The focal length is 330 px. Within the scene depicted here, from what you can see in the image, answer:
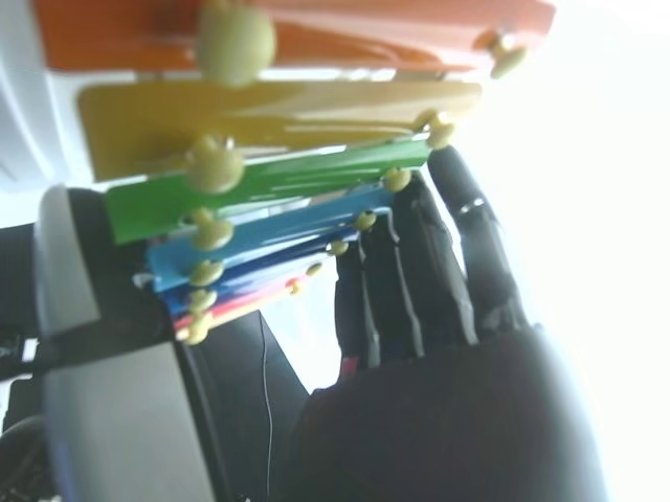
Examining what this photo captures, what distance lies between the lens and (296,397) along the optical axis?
1.691ft
